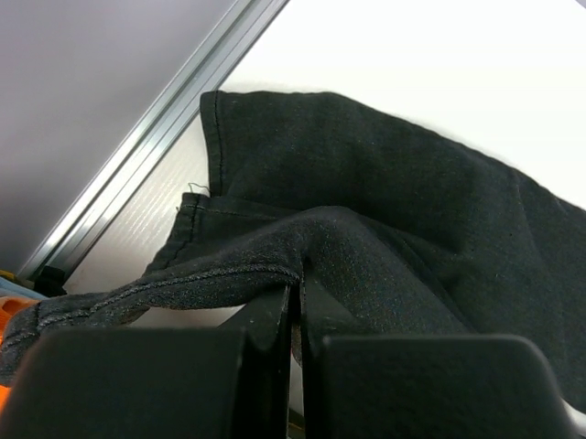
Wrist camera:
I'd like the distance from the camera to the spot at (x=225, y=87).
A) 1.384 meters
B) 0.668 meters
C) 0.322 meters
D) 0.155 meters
C)
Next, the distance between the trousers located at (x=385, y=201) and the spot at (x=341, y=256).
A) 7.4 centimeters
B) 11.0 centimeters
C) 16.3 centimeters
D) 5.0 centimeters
B)
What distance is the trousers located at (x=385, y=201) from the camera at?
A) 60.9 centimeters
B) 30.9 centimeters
B)
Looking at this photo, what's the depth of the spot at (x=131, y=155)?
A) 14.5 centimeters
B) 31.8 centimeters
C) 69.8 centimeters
B)
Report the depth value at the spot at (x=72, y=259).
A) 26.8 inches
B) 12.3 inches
B)
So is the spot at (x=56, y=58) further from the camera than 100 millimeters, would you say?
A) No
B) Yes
B)
